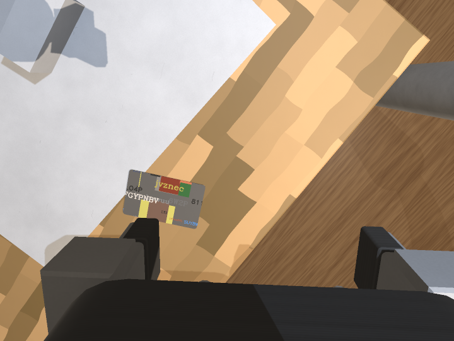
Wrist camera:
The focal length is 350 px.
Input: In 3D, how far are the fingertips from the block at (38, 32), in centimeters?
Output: 29.2 cm, roughly.
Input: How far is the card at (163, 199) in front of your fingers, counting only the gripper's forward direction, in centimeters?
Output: Close to 23.5 cm.
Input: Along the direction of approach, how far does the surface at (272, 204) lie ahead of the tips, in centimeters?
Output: About 23.8 cm along the axis.
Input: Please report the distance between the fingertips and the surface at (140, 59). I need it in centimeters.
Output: 27.4 cm.
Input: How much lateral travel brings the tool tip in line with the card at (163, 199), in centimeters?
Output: Just about 9.2 cm left.
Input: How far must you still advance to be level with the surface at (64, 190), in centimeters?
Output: Around 23.4 cm to go.
